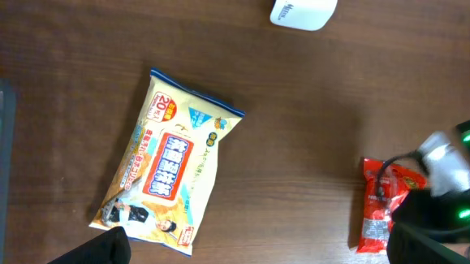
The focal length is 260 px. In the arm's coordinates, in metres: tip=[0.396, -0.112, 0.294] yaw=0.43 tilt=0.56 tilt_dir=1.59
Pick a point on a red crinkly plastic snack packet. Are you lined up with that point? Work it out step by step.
Red crinkly plastic snack packet: pixel (401, 179)
Going straight down, the gripper lands at: (209, 180)
Error right in the picture ≈ 0.317 m
Error up in the picture ≈ -0.001 m
Picture right, in the arm's axes = (cos(yaw), sin(yaw)) = (cos(0.43), sin(0.43)) = (0.909, 0.417)
Picture up, in the arm's axes = (-sin(yaw), cos(yaw)) = (-0.417, 0.909)
Move = error right × picture right + error up × picture up = 0.317 × (0.909, 0.417) + (-0.001) × (-0.417, 0.909) = (0.289, 0.131) m
New position = tip + move = (0.396, -0.112) + (0.289, 0.131) = (0.685, 0.019) m
Length of the move = √(0.289² + 0.131²) = 0.317 m
Lined up (within 0.02 m)? 0.317 ≥ 0.02, so no
